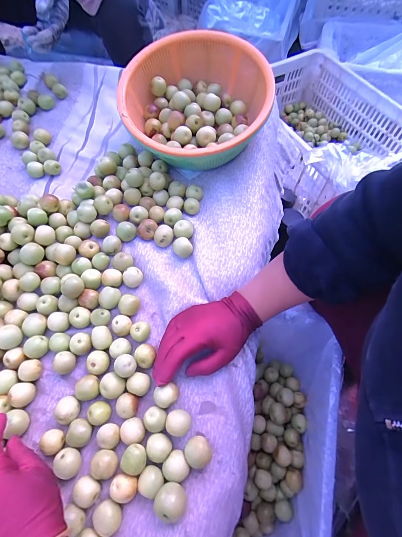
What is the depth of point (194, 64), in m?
0.487
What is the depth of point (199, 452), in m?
0.330
